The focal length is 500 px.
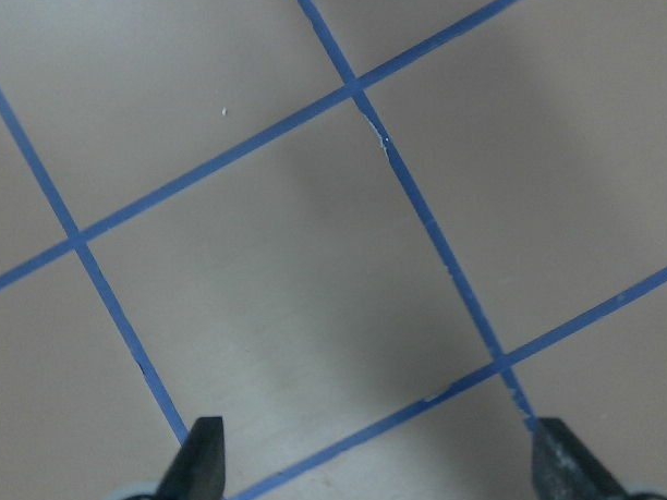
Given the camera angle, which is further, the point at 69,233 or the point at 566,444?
the point at 69,233

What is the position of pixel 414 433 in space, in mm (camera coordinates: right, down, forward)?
(68, 154, 425)

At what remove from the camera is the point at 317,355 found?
42.1cm

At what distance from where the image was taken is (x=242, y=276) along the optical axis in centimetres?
41.7

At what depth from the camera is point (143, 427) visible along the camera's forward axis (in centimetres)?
41.8

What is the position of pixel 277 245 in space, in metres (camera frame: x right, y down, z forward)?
(-0.046, -0.004, 0.418)

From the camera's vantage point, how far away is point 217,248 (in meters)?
0.416

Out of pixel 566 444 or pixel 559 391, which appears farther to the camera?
pixel 559 391

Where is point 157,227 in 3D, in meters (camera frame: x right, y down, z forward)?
(-0.144, -0.019, 0.415)

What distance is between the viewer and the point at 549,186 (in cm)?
42.3

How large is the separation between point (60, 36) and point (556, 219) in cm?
43.6

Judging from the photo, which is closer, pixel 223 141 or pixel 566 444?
pixel 566 444

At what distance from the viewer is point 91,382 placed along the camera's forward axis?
41.6 centimetres

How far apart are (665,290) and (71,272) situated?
19.61 inches

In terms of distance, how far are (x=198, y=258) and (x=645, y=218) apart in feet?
1.241

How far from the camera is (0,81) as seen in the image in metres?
0.407

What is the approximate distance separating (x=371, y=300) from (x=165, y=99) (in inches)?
9.30

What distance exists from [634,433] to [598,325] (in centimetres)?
9.9

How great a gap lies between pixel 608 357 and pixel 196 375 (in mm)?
348

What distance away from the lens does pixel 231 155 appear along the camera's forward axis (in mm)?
414

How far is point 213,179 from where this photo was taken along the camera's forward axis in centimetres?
41.5
